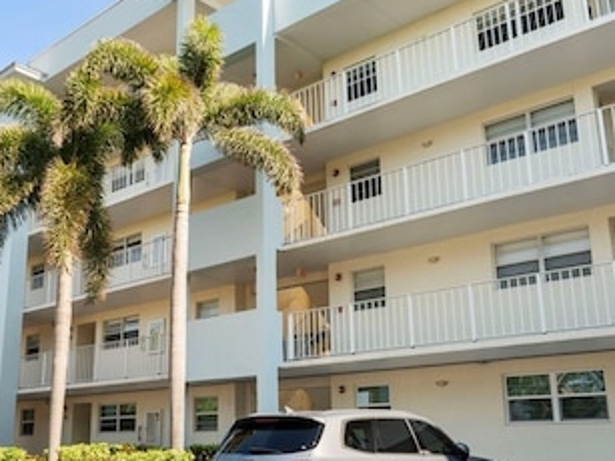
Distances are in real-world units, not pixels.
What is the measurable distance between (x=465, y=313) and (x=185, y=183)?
6672 mm

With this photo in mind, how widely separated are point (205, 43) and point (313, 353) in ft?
25.1

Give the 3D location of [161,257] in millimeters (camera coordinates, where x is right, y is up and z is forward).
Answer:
(-4470, -813, 20723)

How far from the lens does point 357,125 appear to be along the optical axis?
17.7 metres

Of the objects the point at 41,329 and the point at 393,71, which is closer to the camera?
the point at 393,71

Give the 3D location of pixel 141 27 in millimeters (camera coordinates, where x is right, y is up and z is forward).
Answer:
(-5477, 6647, 22560)

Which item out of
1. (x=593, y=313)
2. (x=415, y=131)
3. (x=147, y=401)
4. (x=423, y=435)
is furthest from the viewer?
(x=147, y=401)

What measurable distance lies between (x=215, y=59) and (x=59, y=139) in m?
3.94

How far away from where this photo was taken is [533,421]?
15.5m

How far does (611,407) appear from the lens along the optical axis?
14539mm

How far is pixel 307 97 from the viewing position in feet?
66.3

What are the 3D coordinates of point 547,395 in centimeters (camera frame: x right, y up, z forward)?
(495, -350, 1547)

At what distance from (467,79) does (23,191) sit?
10.2 metres

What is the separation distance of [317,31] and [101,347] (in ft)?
39.3

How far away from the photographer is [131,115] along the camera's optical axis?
15.4 m

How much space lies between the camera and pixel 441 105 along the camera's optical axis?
17.1 metres

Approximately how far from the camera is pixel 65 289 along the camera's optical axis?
1435 cm

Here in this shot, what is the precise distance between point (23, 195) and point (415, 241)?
30.7 ft

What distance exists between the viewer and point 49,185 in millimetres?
14371

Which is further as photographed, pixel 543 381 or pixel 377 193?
pixel 377 193

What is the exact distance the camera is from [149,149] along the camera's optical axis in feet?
54.8

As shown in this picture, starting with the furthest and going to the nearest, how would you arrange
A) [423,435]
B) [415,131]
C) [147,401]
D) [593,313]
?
[147,401] → [415,131] → [593,313] → [423,435]
